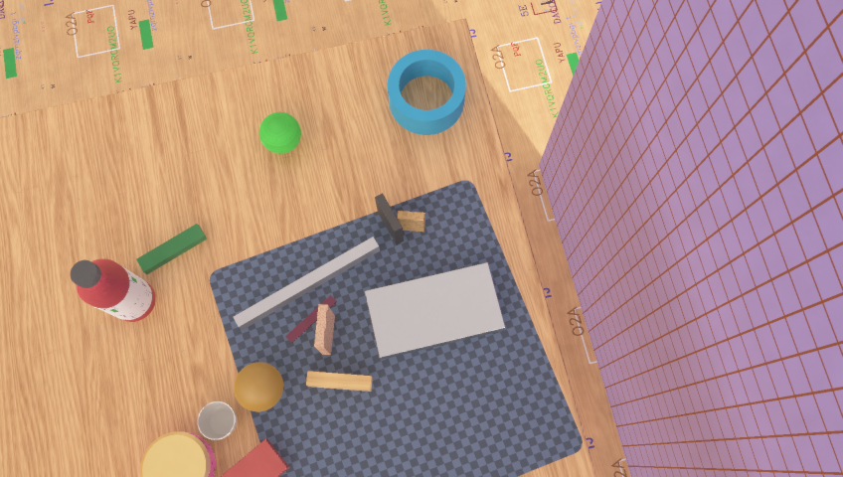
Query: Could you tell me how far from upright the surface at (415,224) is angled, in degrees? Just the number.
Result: 1
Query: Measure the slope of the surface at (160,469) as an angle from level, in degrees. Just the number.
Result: 0
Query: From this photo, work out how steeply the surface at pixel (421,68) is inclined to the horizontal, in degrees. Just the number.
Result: 90
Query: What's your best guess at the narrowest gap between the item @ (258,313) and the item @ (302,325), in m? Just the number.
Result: 0.019
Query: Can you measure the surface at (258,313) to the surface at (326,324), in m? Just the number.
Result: 0.107
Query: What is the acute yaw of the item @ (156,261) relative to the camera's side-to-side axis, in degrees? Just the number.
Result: 33
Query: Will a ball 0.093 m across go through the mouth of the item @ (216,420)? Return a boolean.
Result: False
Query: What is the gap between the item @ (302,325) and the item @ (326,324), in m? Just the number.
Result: 0.004
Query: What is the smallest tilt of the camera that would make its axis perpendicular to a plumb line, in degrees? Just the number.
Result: 74
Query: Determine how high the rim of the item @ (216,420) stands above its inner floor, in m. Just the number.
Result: 0.032
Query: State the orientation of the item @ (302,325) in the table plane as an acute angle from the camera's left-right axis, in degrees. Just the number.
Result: 44
